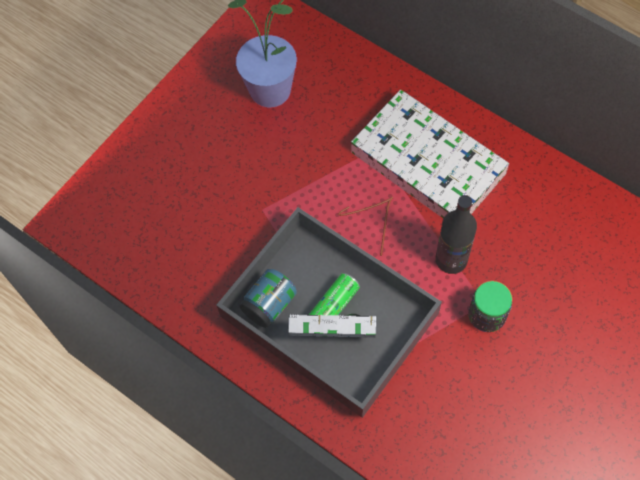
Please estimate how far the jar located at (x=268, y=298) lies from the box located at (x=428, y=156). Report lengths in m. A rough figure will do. 0.5 metres.
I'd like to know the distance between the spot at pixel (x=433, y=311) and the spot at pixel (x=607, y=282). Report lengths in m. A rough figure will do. 0.4 metres.
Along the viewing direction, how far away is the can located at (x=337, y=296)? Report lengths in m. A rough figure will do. 2.2 metres.
